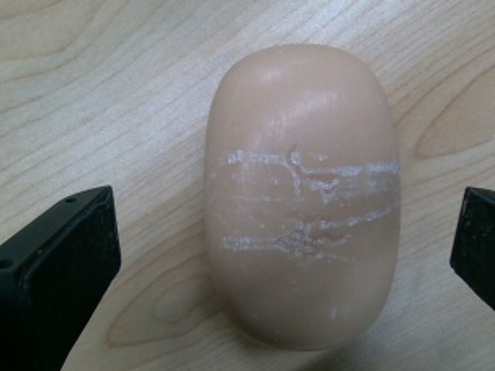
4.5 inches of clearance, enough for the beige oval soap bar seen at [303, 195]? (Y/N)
Y

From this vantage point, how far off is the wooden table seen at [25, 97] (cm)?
12.1 centimeters or so.

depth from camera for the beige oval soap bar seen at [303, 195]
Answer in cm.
That's 9.6 centimeters.

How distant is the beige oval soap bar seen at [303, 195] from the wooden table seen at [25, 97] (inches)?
Roughly 4.0 inches in a straight line.

